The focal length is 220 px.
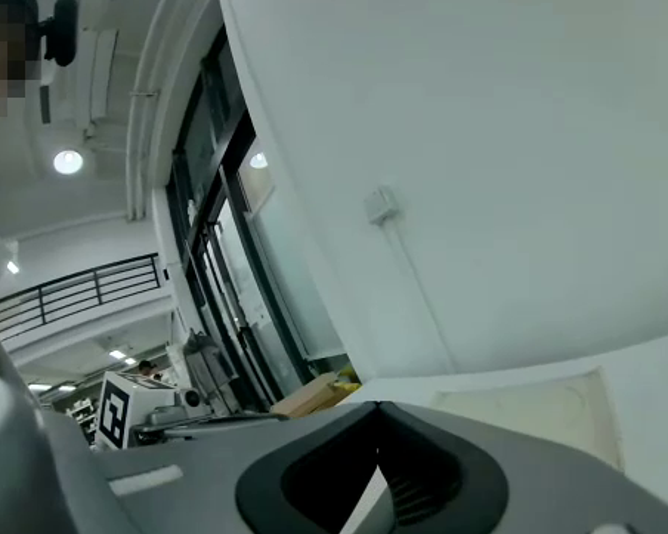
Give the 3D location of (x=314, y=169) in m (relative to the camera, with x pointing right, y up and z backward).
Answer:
(-0.077, 0.346, -0.784)

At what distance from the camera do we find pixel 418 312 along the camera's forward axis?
0.587m

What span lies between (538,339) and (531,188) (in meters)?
0.350

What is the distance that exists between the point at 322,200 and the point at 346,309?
1.272 feet

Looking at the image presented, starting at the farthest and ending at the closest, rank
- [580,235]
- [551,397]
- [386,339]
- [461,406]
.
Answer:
[386,339] > [580,235] > [461,406] > [551,397]

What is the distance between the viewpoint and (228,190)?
6.171ft

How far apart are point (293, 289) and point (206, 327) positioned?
8.856ft

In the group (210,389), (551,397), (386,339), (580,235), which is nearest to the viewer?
(551,397)

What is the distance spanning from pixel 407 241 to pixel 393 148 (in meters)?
0.261

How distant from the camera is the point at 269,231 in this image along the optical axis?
1687 mm

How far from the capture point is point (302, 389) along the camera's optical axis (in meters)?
0.803

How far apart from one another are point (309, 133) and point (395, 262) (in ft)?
1.851

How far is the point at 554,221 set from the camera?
1.083ft

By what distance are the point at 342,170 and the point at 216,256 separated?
84.01 inches

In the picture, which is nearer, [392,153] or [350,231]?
[392,153]

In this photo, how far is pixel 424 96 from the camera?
0.484 meters

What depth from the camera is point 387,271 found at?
25.25 inches

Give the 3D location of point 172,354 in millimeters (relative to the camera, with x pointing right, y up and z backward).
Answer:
(-2799, -1370, -3312)

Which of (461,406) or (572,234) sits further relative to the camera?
(572,234)

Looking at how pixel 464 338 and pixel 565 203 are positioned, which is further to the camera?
pixel 464 338

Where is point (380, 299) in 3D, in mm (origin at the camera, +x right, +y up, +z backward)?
(143, -100, -672)

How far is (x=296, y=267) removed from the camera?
59.95 inches

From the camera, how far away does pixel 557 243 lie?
13.00 inches
